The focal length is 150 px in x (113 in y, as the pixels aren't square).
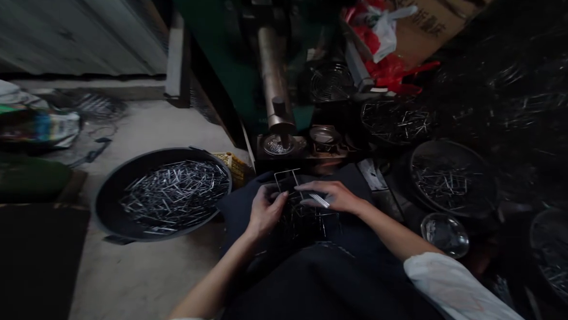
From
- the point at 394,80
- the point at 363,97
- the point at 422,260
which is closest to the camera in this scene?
the point at 422,260

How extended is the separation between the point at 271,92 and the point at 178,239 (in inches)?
43.01

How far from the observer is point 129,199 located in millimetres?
738

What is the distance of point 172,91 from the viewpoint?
315mm

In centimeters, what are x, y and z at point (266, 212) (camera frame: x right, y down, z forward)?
(-3.1, 13.7, 30.5)

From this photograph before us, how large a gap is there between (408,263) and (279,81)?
1.645 ft

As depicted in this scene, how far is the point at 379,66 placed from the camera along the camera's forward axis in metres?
0.606

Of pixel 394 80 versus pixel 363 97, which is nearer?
pixel 394 80

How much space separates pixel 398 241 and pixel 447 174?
52.8 centimetres

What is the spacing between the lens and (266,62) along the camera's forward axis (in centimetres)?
27.1

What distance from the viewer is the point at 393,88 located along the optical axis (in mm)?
634

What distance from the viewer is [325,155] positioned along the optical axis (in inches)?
32.45

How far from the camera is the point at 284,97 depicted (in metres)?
0.240

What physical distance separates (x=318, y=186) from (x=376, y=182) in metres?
0.570

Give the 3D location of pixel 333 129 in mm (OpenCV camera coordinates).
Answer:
(287, -235, 841)

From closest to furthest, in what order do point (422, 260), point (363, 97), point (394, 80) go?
1. point (422, 260)
2. point (394, 80)
3. point (363, 97)

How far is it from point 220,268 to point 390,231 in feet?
1.079

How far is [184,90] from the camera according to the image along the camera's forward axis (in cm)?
33.0

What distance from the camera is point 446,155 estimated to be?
59.5 cm

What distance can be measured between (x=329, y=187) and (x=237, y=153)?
0.933 metres

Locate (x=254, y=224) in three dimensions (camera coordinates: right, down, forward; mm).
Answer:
(-55, 164, 302)

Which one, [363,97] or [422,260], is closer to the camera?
[422,260]

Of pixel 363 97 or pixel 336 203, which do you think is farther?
pixel 363 97
